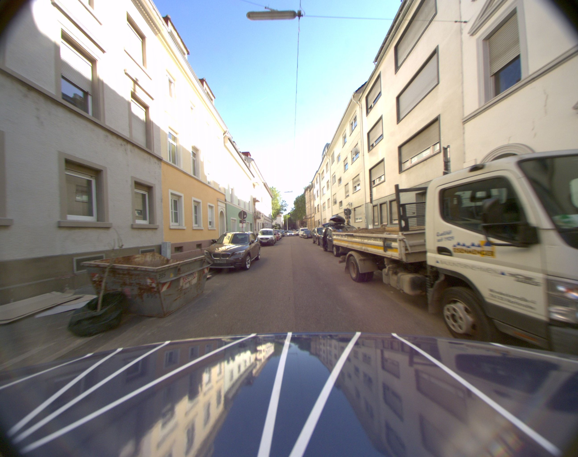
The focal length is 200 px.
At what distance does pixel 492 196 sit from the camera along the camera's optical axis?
207cm

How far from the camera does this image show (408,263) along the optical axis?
3448 millimetres

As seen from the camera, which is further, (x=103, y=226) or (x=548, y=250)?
(x=103, y=226)

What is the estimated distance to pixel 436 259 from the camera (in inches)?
107

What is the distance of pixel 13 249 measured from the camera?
427 cm

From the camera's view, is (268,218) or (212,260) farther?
(268,218)

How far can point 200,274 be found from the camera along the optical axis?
500 cm

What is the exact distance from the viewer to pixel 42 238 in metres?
4.79

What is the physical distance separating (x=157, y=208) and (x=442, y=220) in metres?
10.1

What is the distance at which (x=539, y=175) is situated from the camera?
5.79 ft

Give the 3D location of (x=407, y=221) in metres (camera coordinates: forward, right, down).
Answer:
(3.48, 2.01, -0.17)

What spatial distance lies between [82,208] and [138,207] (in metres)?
2.33

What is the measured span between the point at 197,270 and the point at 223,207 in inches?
540

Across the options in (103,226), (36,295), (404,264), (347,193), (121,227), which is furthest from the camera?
(347,193)

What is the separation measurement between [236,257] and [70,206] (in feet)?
16.5

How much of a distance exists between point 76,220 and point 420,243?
29.9 feet

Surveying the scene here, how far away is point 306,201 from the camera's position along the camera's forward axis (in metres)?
64.5

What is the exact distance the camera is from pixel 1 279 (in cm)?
403

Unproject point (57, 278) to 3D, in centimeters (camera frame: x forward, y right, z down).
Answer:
(499, -572, 116)

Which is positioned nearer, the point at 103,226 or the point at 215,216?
the point at 103,226

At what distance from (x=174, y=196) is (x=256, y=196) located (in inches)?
919

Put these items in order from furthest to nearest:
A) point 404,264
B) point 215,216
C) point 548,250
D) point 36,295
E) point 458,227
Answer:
point 215,216, point 36,295, point 404,264, point 458,227, point 548,250

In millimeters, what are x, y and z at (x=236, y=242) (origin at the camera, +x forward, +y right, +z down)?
(10840, -2861, 625)
